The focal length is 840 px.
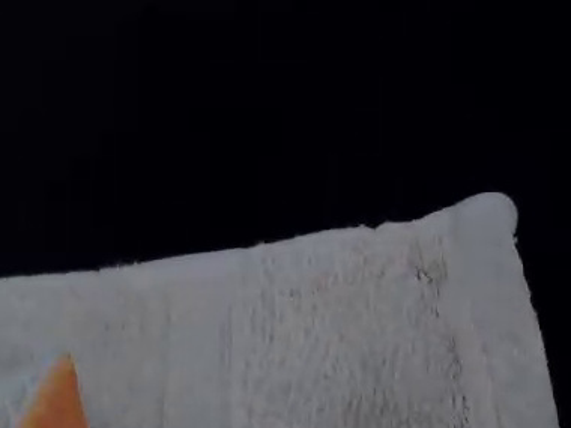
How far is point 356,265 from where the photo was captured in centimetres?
18.0

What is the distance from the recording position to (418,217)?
0.180m

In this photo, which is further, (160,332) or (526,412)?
(160,332)

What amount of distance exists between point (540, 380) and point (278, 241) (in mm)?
69

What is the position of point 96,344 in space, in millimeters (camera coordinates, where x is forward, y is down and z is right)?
(196, 31, -47)

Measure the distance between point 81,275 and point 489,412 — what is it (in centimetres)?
11.0

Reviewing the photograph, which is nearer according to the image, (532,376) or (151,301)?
(532,376)

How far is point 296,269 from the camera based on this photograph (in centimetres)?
18.5

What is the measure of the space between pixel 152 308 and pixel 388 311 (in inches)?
2.29

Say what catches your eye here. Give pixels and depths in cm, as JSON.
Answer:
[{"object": "towel", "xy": [340, 394], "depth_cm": 16.7}]

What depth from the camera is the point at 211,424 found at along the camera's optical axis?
0.174 meters

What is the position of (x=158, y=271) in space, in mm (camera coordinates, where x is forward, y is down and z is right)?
(200, 14, -31)

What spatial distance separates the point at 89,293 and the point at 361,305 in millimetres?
73

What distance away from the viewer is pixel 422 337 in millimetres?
166

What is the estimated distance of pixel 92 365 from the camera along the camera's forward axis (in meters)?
0.194

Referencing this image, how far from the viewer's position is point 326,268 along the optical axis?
0.183m

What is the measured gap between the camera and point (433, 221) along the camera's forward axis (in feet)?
0.585
